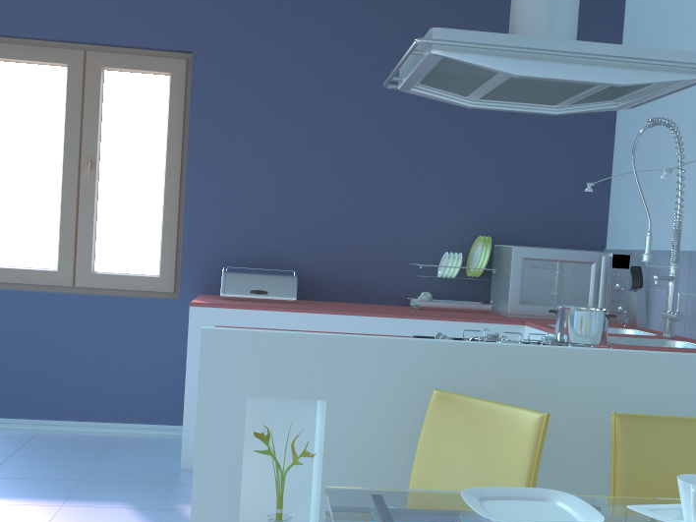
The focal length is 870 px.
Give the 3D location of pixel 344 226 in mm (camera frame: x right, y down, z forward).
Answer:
(-17, -178, 4551)

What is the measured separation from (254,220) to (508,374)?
2367mm

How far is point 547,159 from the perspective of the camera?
4.64 metres

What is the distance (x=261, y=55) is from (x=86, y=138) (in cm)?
99

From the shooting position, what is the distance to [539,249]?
14.0 feet

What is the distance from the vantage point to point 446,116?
4.59 metres

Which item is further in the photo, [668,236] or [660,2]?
[660,2]

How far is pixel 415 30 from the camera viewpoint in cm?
456

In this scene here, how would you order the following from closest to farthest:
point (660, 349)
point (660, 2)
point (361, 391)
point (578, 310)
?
point (361, 391)
point (578, 310)
point (660, 349)
point (660, 2)

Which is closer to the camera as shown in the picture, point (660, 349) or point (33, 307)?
point (660, 349)

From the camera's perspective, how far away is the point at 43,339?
4426 mm

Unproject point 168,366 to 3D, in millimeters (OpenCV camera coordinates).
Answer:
(-923, 542, 4483)

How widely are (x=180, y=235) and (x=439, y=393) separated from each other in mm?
2666

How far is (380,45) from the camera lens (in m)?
4.55

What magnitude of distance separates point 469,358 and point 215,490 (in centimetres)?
77

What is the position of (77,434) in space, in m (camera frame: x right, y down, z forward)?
(-1.38, 0.88, 4.44)

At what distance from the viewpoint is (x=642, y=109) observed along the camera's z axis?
171 inches

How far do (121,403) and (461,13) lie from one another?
2678mm

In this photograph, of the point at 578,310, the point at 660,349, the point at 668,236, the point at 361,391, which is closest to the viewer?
the point at 361,391

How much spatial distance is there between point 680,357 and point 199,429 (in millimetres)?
1354

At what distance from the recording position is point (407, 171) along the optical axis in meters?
4.57

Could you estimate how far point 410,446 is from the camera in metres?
2.37

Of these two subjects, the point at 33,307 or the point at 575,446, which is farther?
the point at 33,307
